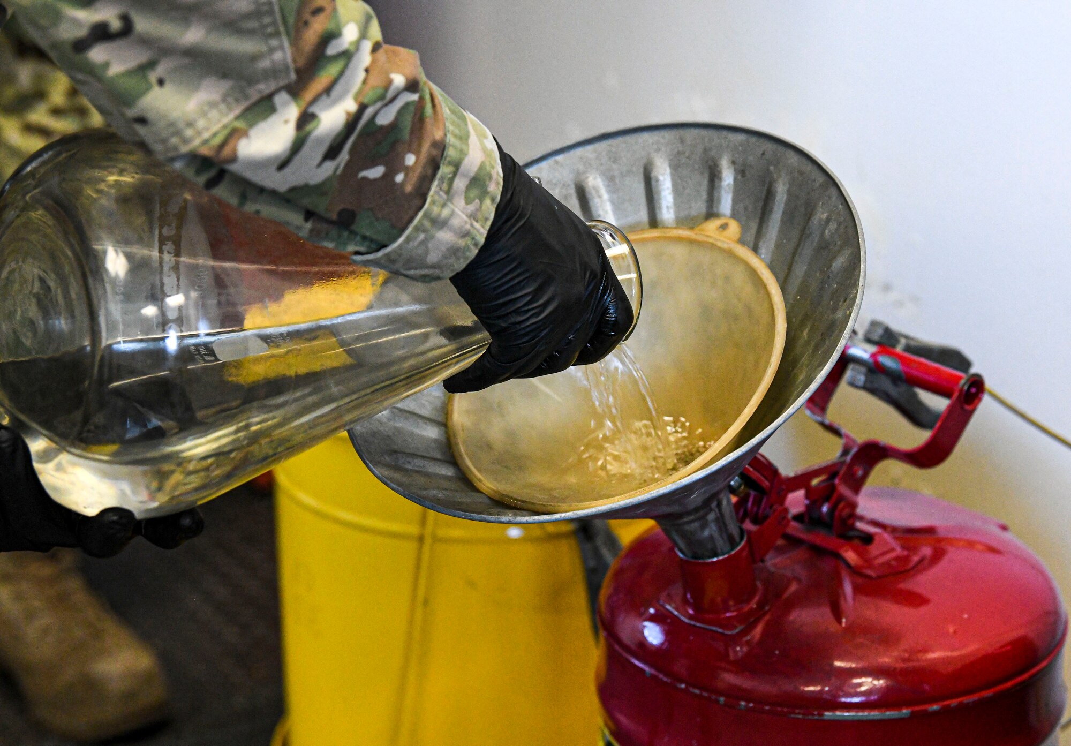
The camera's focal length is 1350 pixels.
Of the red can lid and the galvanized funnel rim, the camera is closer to the galvanized funnel rim.
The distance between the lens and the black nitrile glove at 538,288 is 648 mm.
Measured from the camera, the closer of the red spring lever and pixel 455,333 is pixel 455,333.
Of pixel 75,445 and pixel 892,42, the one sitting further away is pixel 892,42.
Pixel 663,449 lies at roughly 752 mm from the camera.
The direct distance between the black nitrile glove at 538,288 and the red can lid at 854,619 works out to 263 mm.
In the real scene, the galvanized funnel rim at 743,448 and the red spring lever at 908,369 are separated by 260 mm, point to point.
